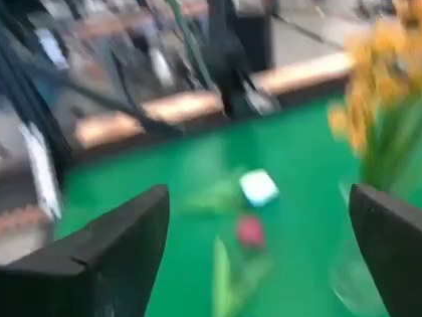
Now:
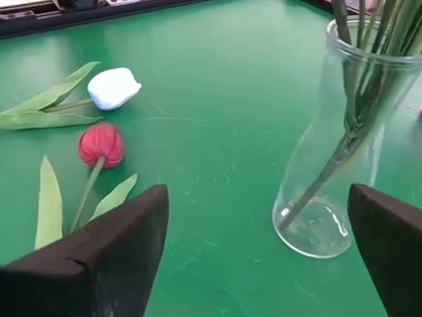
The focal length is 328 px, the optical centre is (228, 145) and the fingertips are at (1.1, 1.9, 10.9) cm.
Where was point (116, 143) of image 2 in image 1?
[260, 235]
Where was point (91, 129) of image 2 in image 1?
[246, 225]
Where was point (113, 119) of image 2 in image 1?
[257, 213]
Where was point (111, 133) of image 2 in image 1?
[257, 227]
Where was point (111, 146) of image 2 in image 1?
[257, 237]
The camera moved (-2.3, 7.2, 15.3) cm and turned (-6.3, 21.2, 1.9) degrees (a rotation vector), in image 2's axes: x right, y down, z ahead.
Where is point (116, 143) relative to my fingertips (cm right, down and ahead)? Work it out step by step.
Match in image 1: (260, 235)
Lens distortion: small
Without the rotation = (260, 235) rotated by (6.3, -21.2, -1.9) degrees = (139, 200)
Disparity in y = 200 − 143 = 57 px
Pixels from centre = 200 − 145 = 55 px
Depth = (focal length × move down − pixels from centre × move ahead) / disparity = (328 × 7.2 − 55 × 15.3) / 57 = (2361.6 − 841.5) / 57 = 1520.1 / 57 = 26.7 cm
Right of the camera = (x − centre x) × depth / focal length = (116 − 228) × 26.7 / 328 = -9.1 cm
Down from the camera = (y − centre y) × depth / focal length = (143 − 145) × 26.7 / 328 = -0.2 cm
From the fingertips = (right, down, depth) − fingertips = (-9.1, -0.2, 26.7) − (1.1, 1.9, 10.9) = (-10.2, -2.1, 15.8) cm
Between the fingers? no
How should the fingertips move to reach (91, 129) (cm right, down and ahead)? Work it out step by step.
Match in image 1: (246, 225)
Lens distortion: small
Without the rotation = (246, 225) rotated by (6.3, -21.2, -1.9) degrees = (124, 192)
Disparity in y = 192 − 129 = 63 px
Pixels from centre = 192 − 145 = 47 px
Depth = (focal length × move down − pixels from centre × move ahead) / disparity = (328 × 7.2 − 47 × 15.3) / 63 = (2361.6 − 719.1) / 63 = 1642.5 / 63 = 26.1 cm
Right of the camera = (x − centre x) × depth / focal length = (91 − 228) × 26.1 / 328 = -10.9 cm
Down from the camera = (y − centre y) × depth / focal length = (129 − 145) × 26.1 / 328 = -1.3 cm
From the fingertips = (right, down, depth) − fingertips = (-10.9, -1.3, 26.1) − (1.1, 1.9, 10.9) = (-12.0, -3.2, 15.2) cm
Between the fingers? no
